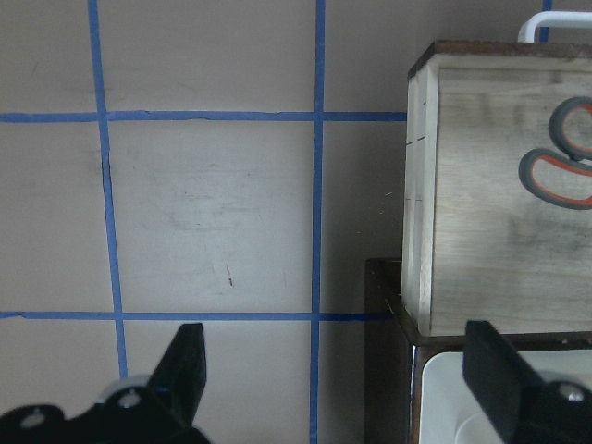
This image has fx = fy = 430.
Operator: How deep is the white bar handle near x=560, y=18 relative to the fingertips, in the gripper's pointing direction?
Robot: 22 centimetres
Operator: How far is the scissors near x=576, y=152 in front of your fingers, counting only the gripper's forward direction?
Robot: 24 centimetres
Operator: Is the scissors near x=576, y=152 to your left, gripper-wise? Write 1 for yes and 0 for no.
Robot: 0
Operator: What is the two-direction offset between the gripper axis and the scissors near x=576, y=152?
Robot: 22 centimetres to the right; 5 centimetres up
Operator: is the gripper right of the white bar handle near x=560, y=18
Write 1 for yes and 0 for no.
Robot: 0
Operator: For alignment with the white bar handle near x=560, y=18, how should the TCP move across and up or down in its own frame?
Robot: 18 centimetres to the right; 16 centimetres up
